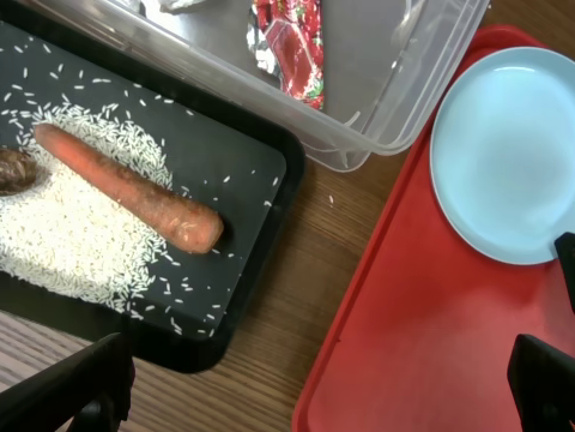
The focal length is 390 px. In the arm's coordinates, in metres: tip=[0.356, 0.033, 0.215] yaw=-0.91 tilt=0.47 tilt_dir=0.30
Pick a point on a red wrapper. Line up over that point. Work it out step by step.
Red wrapper: pixel (294, 43)
Where the gripper would land: (273, 252)
Offset right in the picture ≈ 0.013 m
Offset up in the picture ≈ 0.161 m
Picture right, in the arm's axes = (cos(yaw), sin(yaw)) = (cos(-0.91), sin(-0.91)) = (0.614, -0.790)
Picture up, in the arm's axes = (-sin(yaw), cos(yaw)) = (0.790, 0.614)
Move = offset right × picture right + offset up × picture up = 0.013 × (0.614, -0.790) + 0.161 × (0.790, 0.614) = (0.135, 0.089) m
Goal = tip + move = (0.356, 0.033) + (0.135, 0.089) = (0.491, 0.122) m
Distance to move = √(0.135² + 0.089²) = 0.162 m
Lined up already (within 0.02 m)? 0.162 ≥ 0.02, so no
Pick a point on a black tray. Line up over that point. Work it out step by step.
Black tray: pixel (254, 259)
Where the gripper would land: (273, 252)
Offset right in the picture ≈ -0.015 m
Offset up in the picture ≈ -0.005 m
Picture right, in the arm's axes = (cos(yaw), sin(yaw)) = (cos(-0.91), sin(-0.91)) = (0.614, -0.790)
Picture up, in the arm's axes = (-sin(yaw), cos(yaw)) = (0.790, 0.614)
Move = offset right × picture right + offset up × picture up = -0.015 × (0.614, -0.790) + (-0.005) × (0.790, 0.614) = (-0.013, 0.009) m
Goal = tip + move = (0.356, 0.033) + (-0.013, 0.009) = (0.343, 0.042) m
Distance to move = √((-0.013)² + 0.009²) = 0.016 m
Lined up already (within 0.02 m)? 0.016 < 0.02, so yes
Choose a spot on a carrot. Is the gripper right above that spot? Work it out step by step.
Carrot: pixel (132, 191)
Where the gripper would land: (273, 252)
Offset right in the picture ≈ -0.099 m
Offset up in the picture ≈ 0.047 m
Picture right, in the arm's axes = (cos(yaw), sin(yaw)) = (cos(-0.91), sin(-0.91)) = (0.614, -0.790)
Picture up, in the arm's axes = (-sin(yaw), cos(yaw)) = (0.790, 0.614)
Move = offset right × picture right + offset up × picture up = -0.099 × (0.614, -0.790) + 0.047 × (0.790, 0.614) = (-0.024, 0.107) m
Goal = tip + move = (0.356, 0.033) + (-0.024, 0.107) = (0.332, 0.140) m
Distance to move = √((-0.024)² + 0.107²) = 0.110 m
Lined up (within 0.02 m)? 0.110 ≥ 0.02, so no
